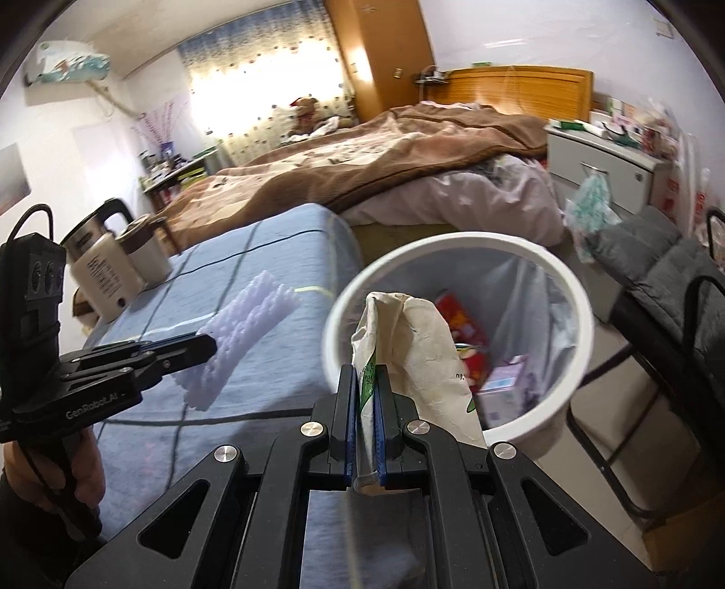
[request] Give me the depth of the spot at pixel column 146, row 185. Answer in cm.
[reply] I'd estimate 185.9 cm.
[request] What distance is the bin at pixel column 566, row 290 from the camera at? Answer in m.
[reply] It's about 0.203 m away.
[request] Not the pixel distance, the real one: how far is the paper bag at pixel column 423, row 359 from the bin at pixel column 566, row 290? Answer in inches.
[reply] Around 7.4 in, point to point.
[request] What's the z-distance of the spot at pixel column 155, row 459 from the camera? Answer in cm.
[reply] 18.2 cm from the camera.
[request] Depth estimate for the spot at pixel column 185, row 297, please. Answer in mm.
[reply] Its depth is about 387 mm.
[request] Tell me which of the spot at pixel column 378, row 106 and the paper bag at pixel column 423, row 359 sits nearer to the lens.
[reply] The paper bag at pixel column 423, row 359 is closer to the camera.
